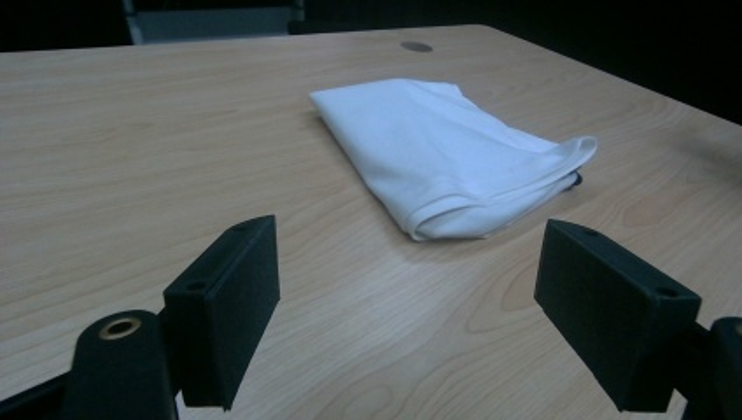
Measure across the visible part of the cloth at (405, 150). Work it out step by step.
Physical size ≈ 18.6 cm
Opposite edges: (322, 119), (541, 202)
Size in the image = √((541 - 322)² + (202 - 119)²) = 234 px
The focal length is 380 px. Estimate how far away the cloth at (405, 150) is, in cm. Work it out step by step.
Distance from the camera = focal length · physical size / size in the image = 380 · 18.6 / 234 = 30.2 cm
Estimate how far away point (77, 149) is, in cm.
27.3
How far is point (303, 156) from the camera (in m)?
0.30
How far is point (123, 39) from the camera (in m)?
1.60
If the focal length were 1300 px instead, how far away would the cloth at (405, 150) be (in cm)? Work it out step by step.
Distance from the camera = focal length · physical size / size in the image = 1300 · 18.6 / 234 = 103.3 cm
